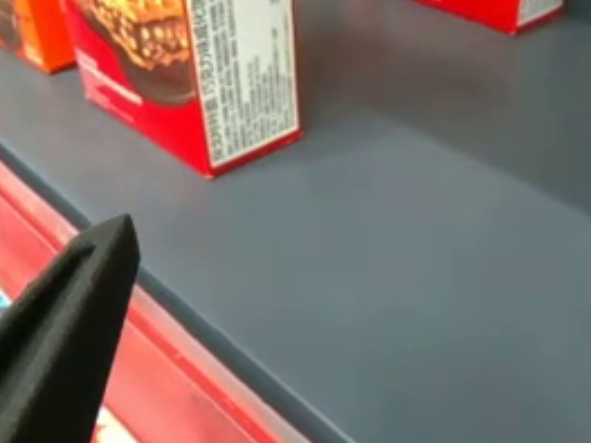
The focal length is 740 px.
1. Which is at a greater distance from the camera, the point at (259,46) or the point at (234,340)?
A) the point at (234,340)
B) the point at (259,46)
B
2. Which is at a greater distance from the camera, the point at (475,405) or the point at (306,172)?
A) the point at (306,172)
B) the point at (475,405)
A
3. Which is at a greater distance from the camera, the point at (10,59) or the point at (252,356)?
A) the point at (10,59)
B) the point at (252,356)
A
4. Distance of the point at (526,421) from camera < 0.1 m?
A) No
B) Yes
A
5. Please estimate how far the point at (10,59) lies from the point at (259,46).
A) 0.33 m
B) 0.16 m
B
